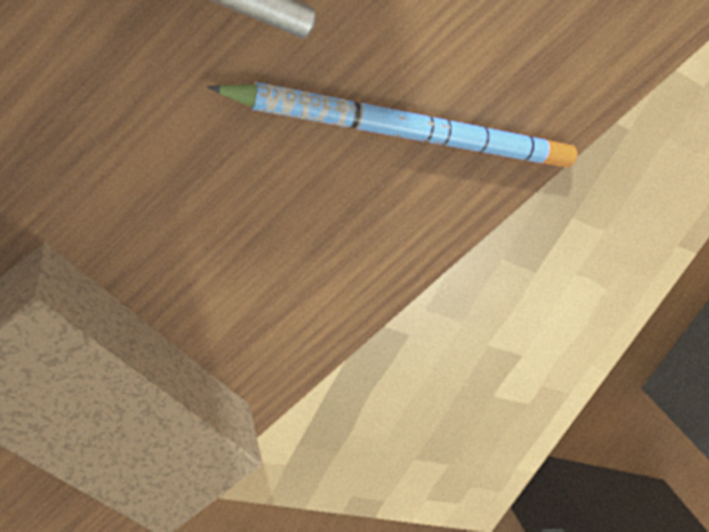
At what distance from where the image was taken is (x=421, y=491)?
1.134ft

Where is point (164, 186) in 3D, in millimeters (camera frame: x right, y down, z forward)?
(-61, -26, 231)

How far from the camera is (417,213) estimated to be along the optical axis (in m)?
0.26

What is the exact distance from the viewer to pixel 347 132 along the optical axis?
239mm

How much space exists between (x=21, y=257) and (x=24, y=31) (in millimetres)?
72

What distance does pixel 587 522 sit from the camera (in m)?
1.44

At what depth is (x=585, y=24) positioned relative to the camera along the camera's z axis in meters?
0.24

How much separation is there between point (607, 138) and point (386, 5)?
0.348 ft

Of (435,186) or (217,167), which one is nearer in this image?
(217,167)

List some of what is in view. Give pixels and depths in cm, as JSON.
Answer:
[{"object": "pen", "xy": [396, 123], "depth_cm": 23.3}, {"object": "box", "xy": [89, 393], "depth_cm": 22.2}]

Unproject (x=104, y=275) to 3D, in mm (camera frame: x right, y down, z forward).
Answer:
(-84, 3, 241)

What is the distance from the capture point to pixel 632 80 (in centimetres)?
26.0

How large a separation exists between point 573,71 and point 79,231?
0.586 feet

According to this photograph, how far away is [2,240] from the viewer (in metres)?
0.23

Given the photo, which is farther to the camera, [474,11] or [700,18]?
[700,18]

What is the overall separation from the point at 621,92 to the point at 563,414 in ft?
0.53

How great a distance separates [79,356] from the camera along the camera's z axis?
0.703 feet
